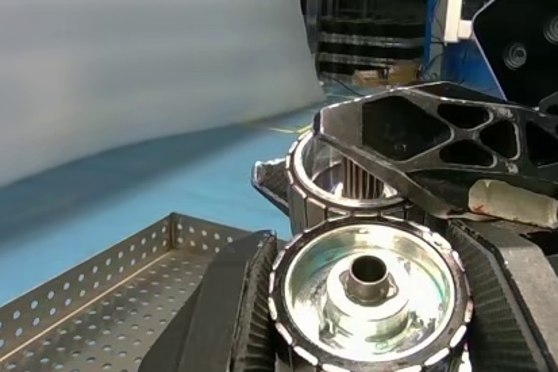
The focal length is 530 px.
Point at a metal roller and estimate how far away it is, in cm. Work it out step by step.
Pixel: (369, 298)
Edge pixels: (276, 327), (466, 327)
Size in pixels = 466 - 276 = 190 px
Real size ≈ 2.8 cm
Distance = focal length · real size / size in pixels = 530 · 2.8 / 190 = 7.8 cm
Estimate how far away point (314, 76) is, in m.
1.137
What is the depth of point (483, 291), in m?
0.080
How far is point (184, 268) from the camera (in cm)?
45.0
